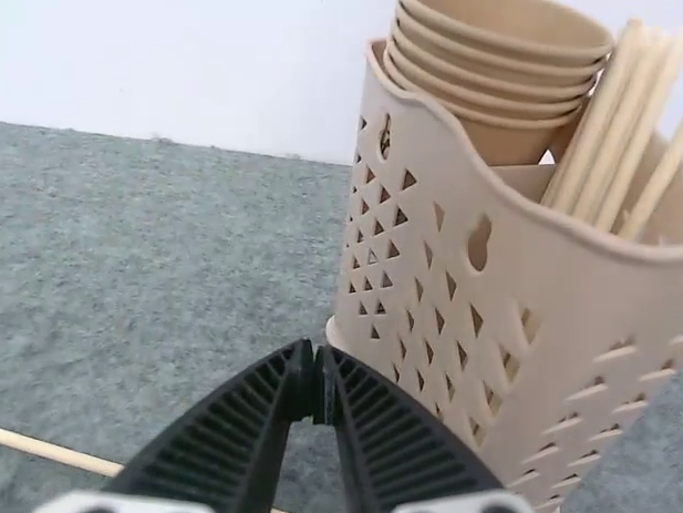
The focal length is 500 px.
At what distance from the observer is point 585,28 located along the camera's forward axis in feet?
0.58

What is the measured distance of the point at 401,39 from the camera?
0.16 m

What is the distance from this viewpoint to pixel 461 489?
0.08m

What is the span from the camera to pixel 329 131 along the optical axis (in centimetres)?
45.4

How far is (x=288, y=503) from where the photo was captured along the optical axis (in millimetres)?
211

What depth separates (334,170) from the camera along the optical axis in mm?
451

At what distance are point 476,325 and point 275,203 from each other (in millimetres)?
263

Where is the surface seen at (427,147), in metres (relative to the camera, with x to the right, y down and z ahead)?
(0.028, -0.035, 0.159)

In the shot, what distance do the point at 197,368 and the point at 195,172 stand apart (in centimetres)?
20.7

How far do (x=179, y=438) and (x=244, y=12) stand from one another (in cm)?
38.5

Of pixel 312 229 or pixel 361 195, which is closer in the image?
pixel 361 195

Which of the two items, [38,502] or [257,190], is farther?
[257,190]

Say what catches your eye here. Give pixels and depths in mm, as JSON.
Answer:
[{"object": "basket", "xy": [465, 325], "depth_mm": 160}, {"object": "chopstick", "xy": [50, 450], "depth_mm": 215}, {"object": "pale wall", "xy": [189, 58], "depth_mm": 418}]

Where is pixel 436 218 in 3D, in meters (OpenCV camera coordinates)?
(0.031, -0.012, 0.163)

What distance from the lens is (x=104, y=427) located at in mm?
229

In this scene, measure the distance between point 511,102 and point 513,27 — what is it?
4.9cm

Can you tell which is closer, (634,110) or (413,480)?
(413,480)

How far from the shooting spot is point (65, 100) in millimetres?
438
